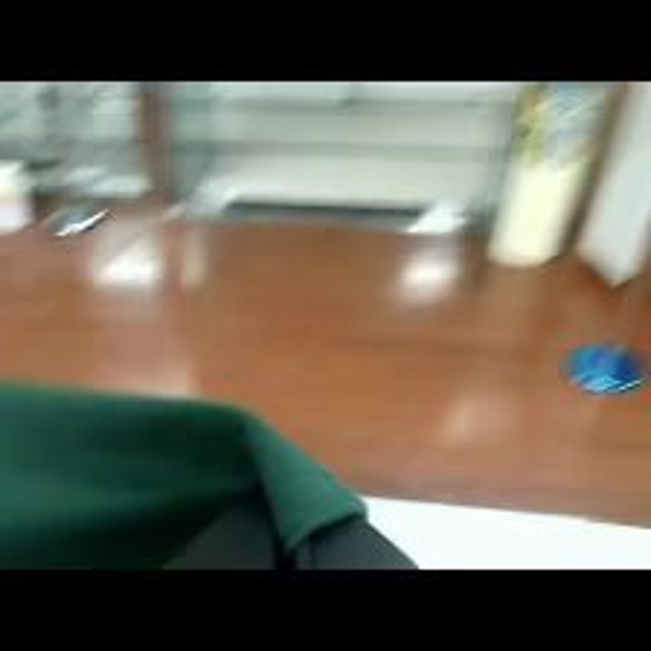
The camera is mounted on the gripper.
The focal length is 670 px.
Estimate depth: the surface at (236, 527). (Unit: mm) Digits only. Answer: 151
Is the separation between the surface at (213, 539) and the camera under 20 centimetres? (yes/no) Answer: yes
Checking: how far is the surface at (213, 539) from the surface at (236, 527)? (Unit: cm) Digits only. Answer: 0.8
